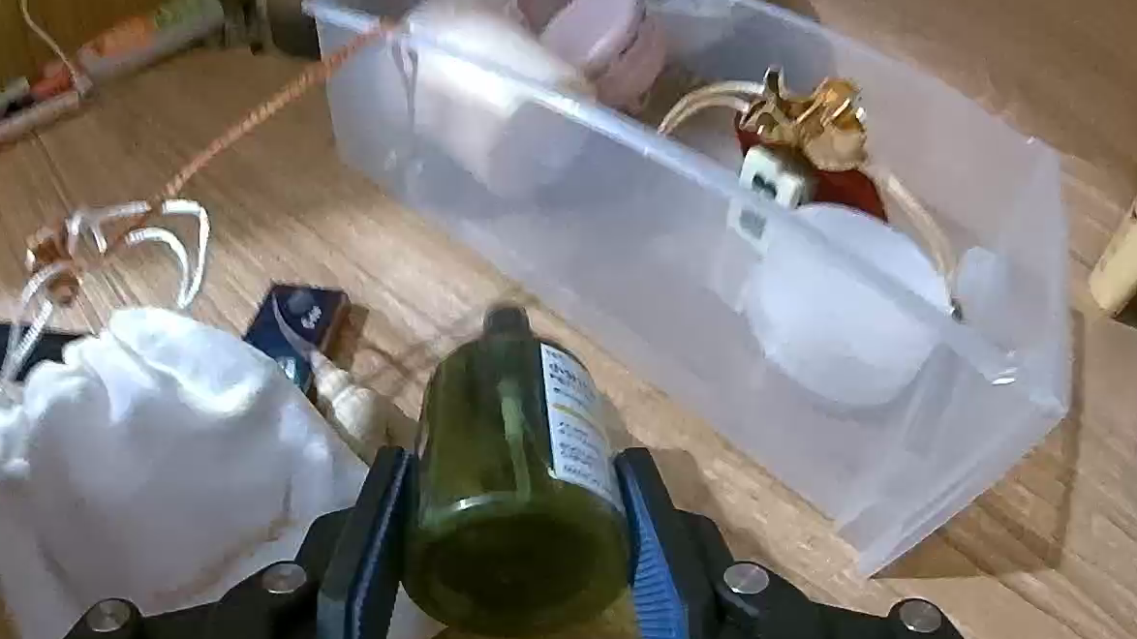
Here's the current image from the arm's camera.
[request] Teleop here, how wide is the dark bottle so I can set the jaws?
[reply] 3.3 cm
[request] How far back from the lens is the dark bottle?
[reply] 8.9 cm
